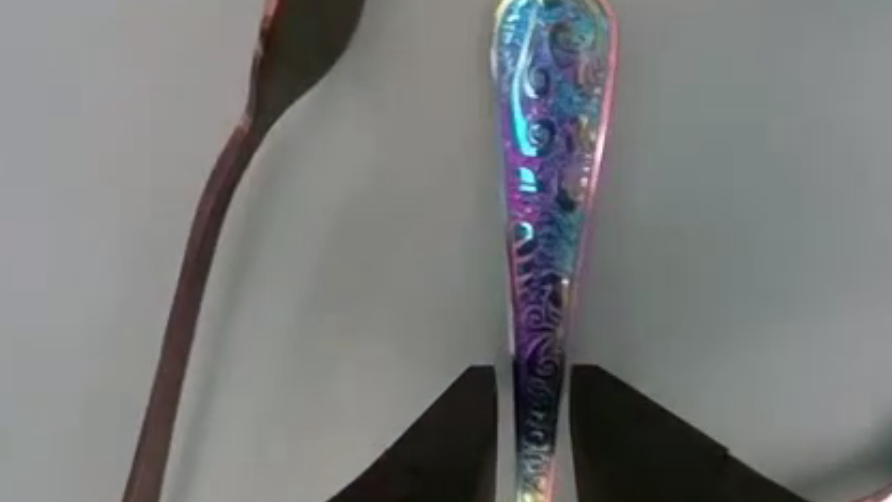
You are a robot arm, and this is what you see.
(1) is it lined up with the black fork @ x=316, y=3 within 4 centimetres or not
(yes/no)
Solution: no
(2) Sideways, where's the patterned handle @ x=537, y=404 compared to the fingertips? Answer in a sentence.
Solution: The sideways correction needed to align the end effector with the patterned handle @ x=537, y=404 is 0.1 centimetres right.
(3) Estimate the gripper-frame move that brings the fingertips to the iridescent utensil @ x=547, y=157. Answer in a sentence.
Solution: To touch the iridescent utensil @ x=547, y=157, the robot must shift its gripper 0.1 centimetres right, 3.7 centimetres up and 0.1 centimetres forward.
